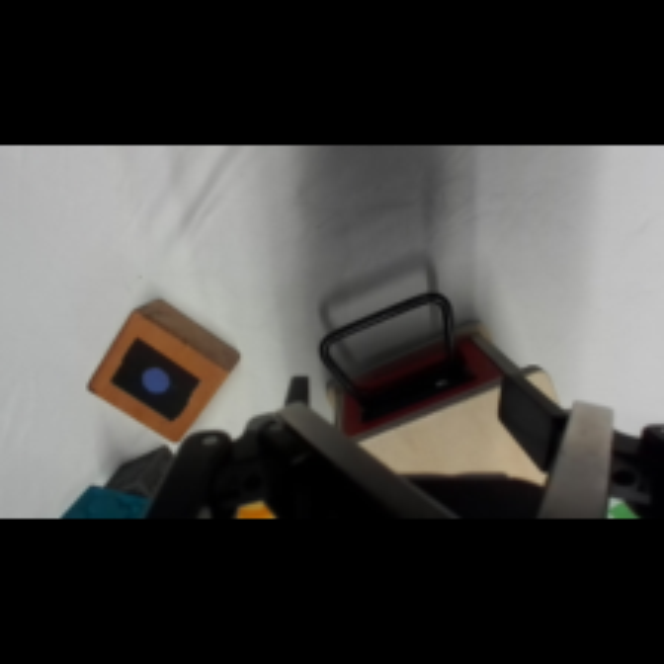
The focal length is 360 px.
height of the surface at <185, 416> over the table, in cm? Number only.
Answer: 3.7
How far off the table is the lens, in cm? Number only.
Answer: 30.8
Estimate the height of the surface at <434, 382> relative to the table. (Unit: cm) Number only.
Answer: 7.0
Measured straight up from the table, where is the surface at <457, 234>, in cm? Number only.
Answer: 0.0
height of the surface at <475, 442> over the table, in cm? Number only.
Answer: 10.5
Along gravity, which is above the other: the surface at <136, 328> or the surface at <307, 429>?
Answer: surface at <307, 429>
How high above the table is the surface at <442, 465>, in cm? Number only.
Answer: 10.5
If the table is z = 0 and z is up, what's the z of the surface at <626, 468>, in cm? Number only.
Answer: 22.4
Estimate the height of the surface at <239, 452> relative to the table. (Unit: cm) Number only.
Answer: 21.8
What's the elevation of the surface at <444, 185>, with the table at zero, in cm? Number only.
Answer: 0.0
